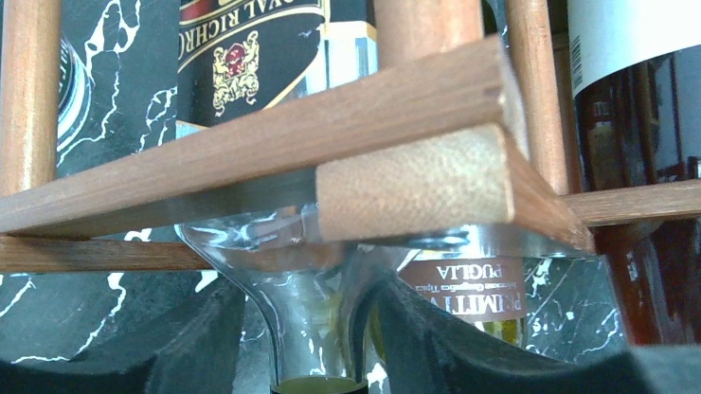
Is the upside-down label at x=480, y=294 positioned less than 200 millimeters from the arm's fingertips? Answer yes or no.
Yes
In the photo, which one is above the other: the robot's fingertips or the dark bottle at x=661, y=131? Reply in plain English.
The dark bottle at x=661, y=131 appears above the robot's fingertips in the photo.
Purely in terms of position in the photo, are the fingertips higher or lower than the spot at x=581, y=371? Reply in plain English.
In the photo, the fingertips appear higher than the spot at x=581, y=371.
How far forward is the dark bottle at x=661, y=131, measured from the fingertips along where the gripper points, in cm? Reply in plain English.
The approach-axis offset between the TCP and the dark bottle at x=661, y=131 is 3.9 centimeters.
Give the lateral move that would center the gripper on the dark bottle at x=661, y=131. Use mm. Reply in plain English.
The off-center distance of the dark bottle at x=661, y=131 from the gripper centerline is 127 millimeters to the right.
